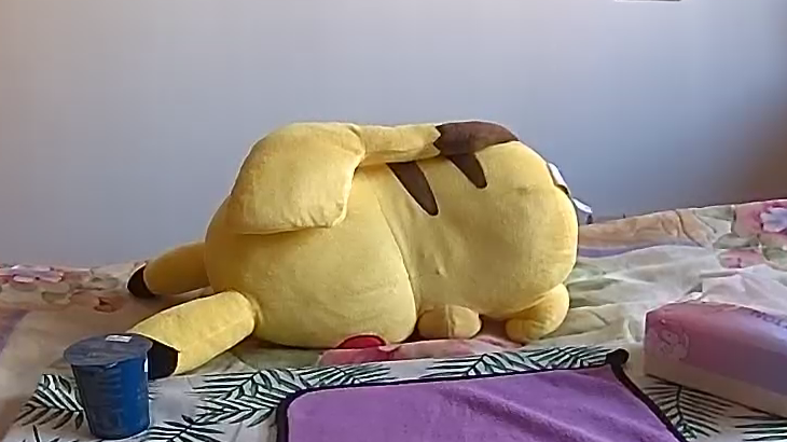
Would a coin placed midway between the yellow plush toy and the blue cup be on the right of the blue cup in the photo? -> Yes
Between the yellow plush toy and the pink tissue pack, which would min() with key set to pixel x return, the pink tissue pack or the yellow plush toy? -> The yellow plush toy
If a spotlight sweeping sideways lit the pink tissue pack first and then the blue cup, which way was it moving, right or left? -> Left
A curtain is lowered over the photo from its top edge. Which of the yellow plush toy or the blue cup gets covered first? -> The yellow plush toy
